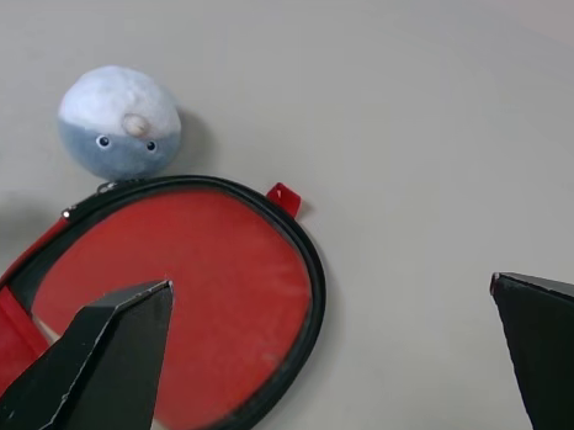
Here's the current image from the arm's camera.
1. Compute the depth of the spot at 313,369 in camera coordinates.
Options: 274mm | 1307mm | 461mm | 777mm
274mm
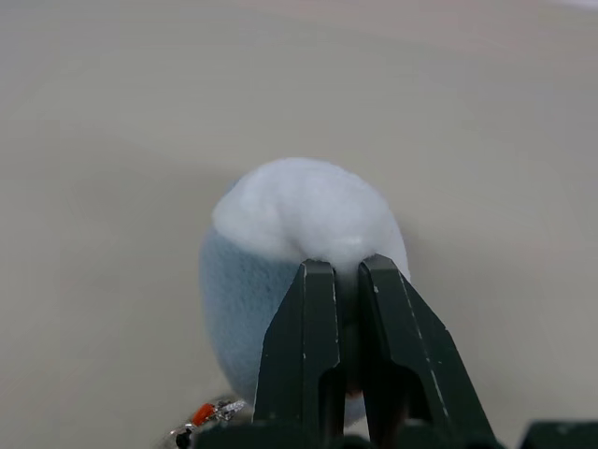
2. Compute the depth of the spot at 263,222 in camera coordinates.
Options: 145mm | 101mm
101mm
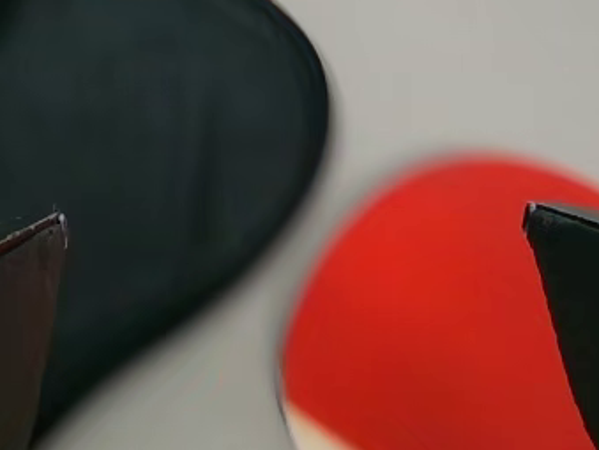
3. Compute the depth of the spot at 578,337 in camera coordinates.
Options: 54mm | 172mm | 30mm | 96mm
96mm
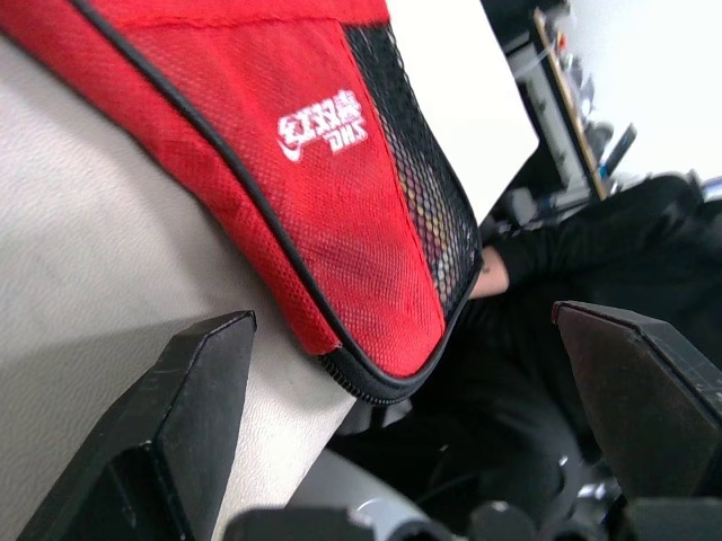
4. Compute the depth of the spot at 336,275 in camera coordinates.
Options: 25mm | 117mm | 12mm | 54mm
117mm
